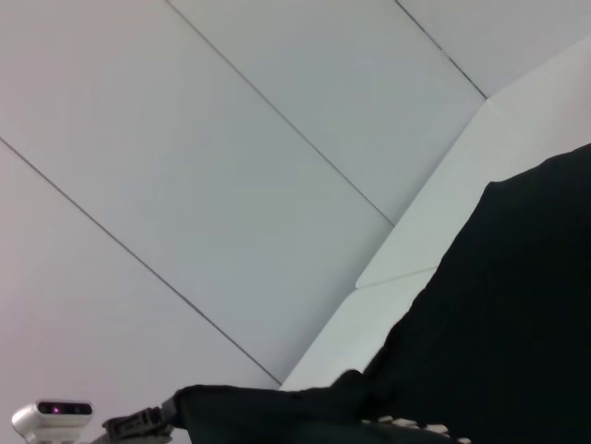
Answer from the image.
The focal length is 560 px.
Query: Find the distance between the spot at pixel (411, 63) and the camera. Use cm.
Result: Its depth is about 121 cm.
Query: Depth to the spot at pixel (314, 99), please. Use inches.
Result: Approximately 44 in.
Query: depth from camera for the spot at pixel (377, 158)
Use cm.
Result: I'd say 116 cm.
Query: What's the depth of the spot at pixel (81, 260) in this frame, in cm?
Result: Its depth is about 92 cm.
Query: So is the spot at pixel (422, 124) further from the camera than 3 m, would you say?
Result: no
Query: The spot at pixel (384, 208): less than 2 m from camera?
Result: yes
